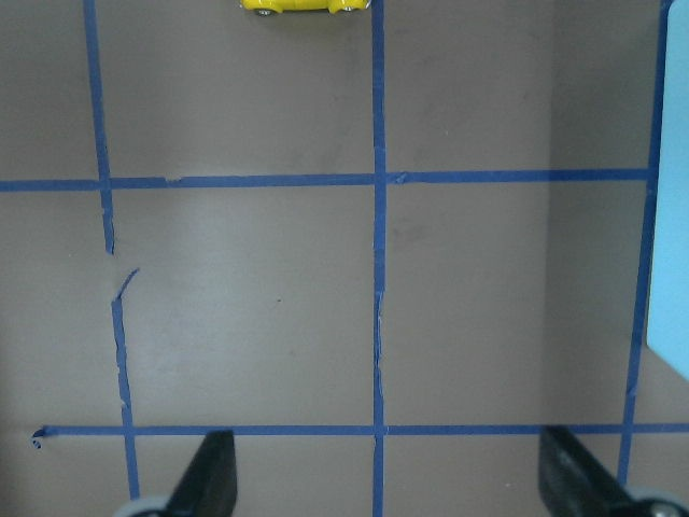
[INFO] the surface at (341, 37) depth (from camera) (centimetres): 42
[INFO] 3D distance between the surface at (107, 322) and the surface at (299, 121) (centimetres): 26
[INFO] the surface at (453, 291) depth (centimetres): 46
